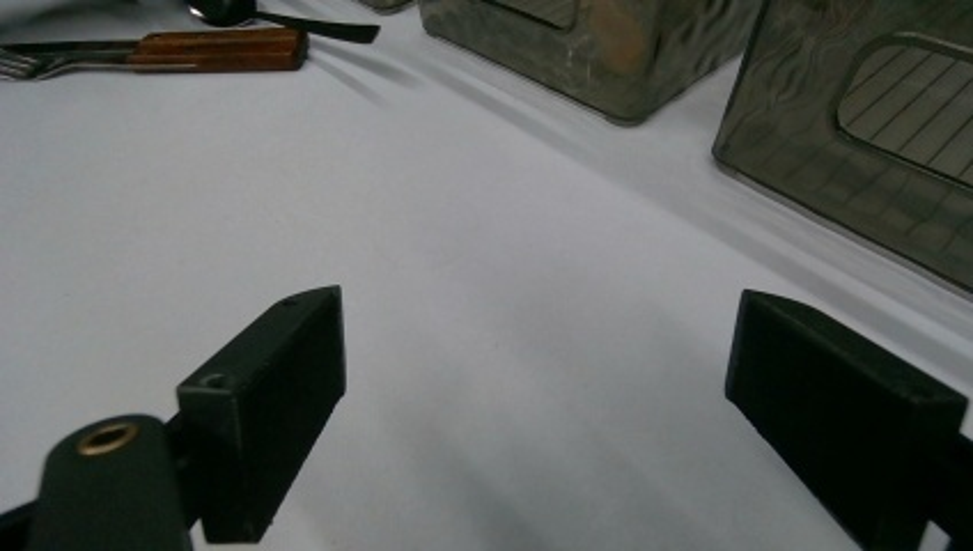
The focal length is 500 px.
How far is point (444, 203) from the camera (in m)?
0.19
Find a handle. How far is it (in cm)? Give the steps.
Location: (251, 49)
Endpoints: (133, 53), (306, 48)
Size in the image = √((306 − 133)² + (53 − 48)²) = 173 px
Actual size ≈ 9.9 cm
Depth = focal length × actual size ÷ size in the image = 500 × 9.9 ÷ 173 = 28.6 cm
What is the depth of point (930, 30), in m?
0.12
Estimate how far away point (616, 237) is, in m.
0.17
